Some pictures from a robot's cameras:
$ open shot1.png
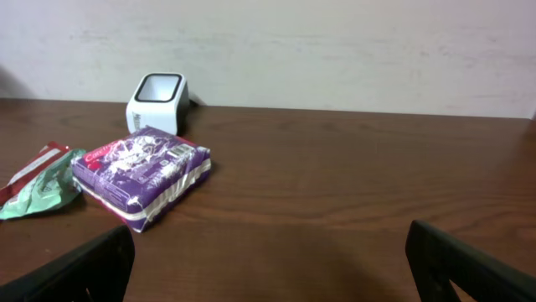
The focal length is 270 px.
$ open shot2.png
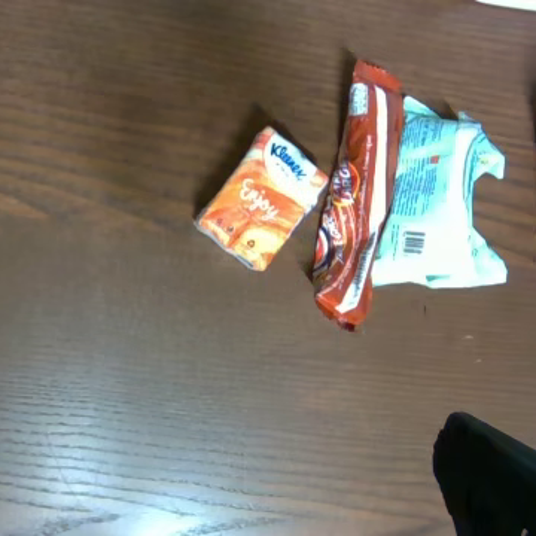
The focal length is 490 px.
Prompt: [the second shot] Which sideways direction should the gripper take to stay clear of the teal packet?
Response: left

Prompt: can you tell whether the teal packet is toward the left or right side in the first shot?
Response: left

